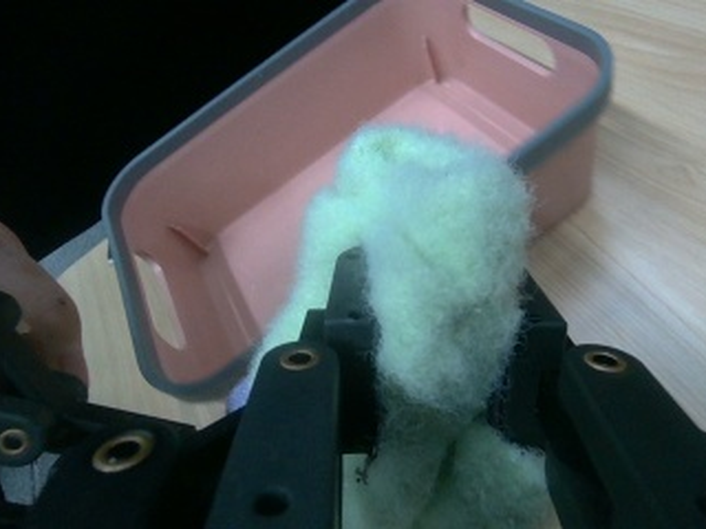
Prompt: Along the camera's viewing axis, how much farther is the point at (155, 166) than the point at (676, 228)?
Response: Around 7.9 cm.

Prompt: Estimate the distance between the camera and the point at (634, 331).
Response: Around 22.9 cm.

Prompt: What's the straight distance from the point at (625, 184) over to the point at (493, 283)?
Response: Around 24.4 cm.

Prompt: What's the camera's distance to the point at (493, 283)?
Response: Around 7.4 cm.

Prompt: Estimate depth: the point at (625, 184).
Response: Around 27.0 cm.

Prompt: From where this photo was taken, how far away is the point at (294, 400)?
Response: Around 6.4 cm.

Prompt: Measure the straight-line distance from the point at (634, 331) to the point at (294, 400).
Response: Around 22.1 cm.

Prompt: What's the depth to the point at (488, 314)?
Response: Around 7.6 cm.

